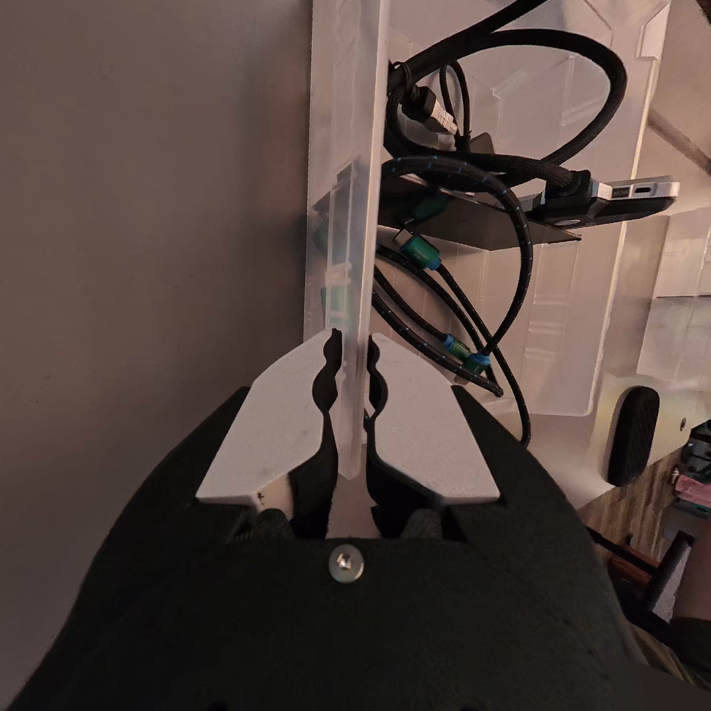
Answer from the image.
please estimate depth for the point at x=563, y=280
approximately 25.5 centimeters

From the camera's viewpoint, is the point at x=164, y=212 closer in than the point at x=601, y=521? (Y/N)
Y

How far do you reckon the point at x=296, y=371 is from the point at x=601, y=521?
approximately 337.9 centimeters

